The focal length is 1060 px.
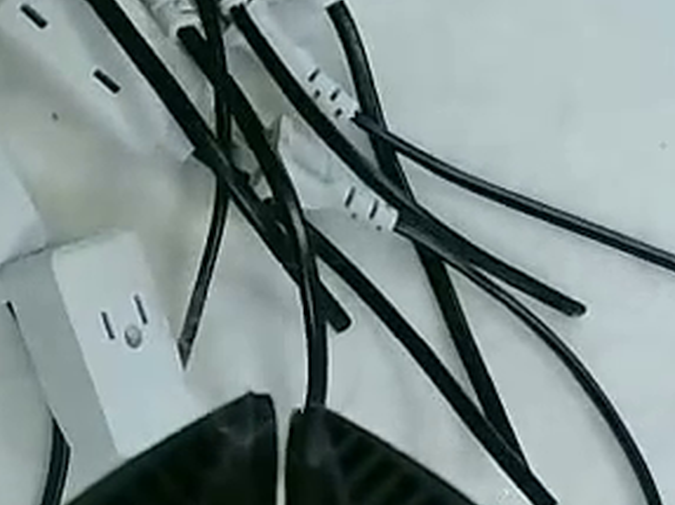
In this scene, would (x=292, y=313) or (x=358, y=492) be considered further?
(x=292, y=313)

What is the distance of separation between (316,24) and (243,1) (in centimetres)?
2.3

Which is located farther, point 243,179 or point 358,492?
point 243,179

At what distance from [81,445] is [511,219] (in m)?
0.13

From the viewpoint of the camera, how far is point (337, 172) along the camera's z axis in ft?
0.90

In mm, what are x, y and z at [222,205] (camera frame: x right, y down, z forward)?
(-29, -12, 265)

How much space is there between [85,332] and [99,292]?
10mm

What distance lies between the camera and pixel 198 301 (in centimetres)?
26.2

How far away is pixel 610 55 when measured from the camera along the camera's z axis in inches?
11.80

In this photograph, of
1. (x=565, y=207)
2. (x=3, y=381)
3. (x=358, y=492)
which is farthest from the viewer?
(x=565, y=207)

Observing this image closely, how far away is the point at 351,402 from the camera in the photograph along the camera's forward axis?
0.887ft

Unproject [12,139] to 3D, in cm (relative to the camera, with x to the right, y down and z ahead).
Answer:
(-7.8, -2.7, 25.7)

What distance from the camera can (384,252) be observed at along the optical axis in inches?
10.91

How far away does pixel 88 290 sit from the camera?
0.24 metres

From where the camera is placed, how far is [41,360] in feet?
0.79

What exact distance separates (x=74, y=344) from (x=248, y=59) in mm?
86

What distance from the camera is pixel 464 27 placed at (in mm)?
289

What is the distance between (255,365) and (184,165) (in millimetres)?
53

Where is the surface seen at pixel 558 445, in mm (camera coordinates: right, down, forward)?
(60, 52, 283)

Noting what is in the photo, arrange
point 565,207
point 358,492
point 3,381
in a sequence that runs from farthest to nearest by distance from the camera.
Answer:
point 565,207 > point 3,381 > point 358,492

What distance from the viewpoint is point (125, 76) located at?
249mm

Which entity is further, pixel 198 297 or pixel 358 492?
pixel 198 297

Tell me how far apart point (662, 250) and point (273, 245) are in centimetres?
11.1
